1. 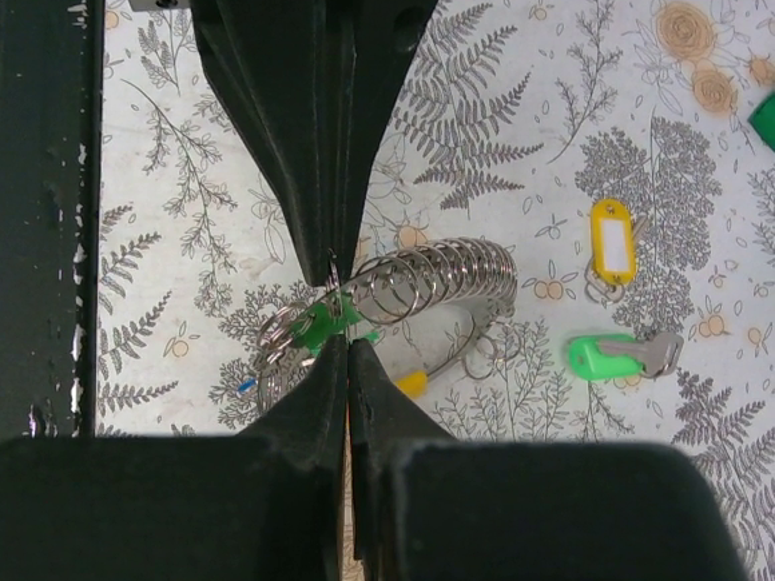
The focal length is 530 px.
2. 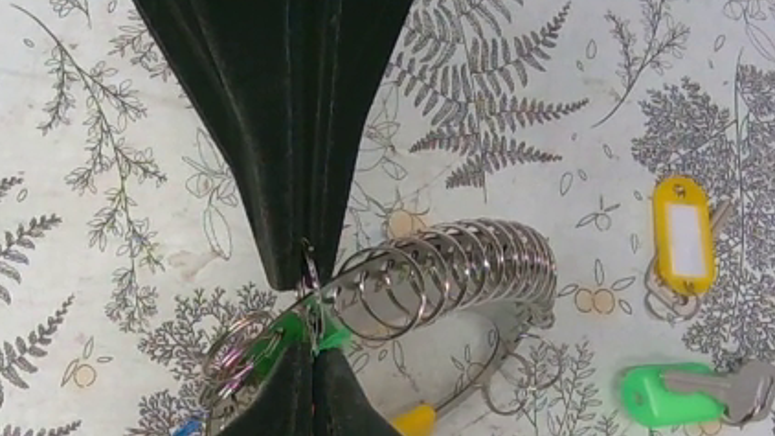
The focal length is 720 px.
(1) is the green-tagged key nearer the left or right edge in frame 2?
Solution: Right
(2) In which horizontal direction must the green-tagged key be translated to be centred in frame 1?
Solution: Left
